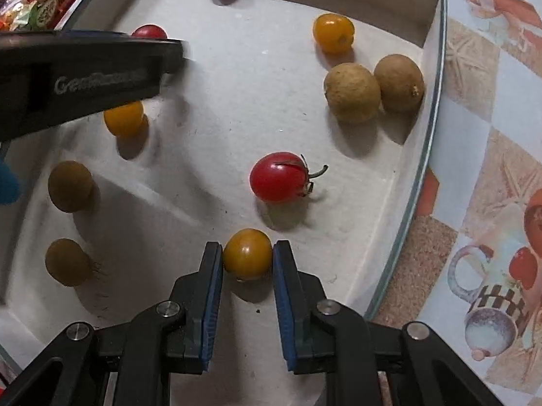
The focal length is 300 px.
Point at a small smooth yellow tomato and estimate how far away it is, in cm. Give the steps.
Position in the image: (248, 249)
Endpoints: (247, 228), (247, 280)
Span in pixels = 280 - 228 = 52 px
Physical span: about 2.1 cm
Depth = focal length * physical span / span in pixels = 300 * 2.1 / 52 = 12.1 cm
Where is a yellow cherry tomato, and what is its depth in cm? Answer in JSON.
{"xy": [124, 119], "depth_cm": 13.8}
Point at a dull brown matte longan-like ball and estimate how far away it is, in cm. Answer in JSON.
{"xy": [70, 183], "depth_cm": 13.3}
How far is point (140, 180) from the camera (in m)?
0.15
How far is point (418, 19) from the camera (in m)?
0.14
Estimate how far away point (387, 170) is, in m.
0.13
